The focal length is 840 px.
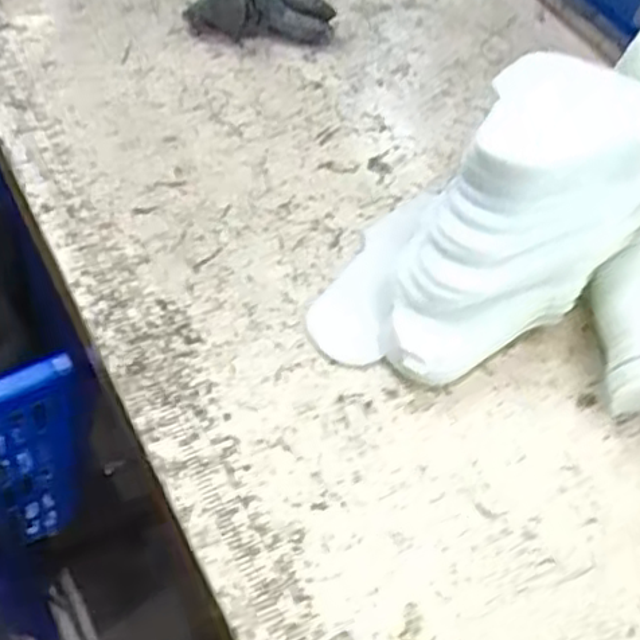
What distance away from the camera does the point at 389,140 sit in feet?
2.209

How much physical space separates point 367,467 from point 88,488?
0.821m

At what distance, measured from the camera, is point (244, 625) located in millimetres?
422

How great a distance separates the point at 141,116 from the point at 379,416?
307mm

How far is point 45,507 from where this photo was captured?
2.919 feet

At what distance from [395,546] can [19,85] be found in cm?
45.7

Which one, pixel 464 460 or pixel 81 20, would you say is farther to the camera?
pixel 81 20

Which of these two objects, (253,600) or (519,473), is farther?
(519,473)

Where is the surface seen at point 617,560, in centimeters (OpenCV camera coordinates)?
(16.6, 13.4, 48.0)

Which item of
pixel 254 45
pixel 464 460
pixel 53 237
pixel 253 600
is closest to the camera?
pixel 253 600

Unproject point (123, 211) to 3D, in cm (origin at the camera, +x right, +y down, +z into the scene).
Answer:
(-13.8, -7.6, 58.1)

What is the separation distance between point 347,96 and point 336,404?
302mm

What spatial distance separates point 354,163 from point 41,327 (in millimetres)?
473

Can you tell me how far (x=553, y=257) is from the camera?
0.530 metres

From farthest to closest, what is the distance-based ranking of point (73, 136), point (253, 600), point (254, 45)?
point (254, 45), point (73, 136), point (253, 600)

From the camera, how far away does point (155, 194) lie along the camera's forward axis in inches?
23.49

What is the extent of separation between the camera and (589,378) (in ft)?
1.829

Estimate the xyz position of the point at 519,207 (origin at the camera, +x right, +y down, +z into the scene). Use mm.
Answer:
(122, -69, 518)

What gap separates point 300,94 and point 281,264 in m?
0.190

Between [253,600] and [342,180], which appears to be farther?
[342,180]

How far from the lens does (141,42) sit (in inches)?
27.65

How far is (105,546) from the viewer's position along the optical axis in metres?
1.167

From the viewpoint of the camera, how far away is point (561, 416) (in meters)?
0.535
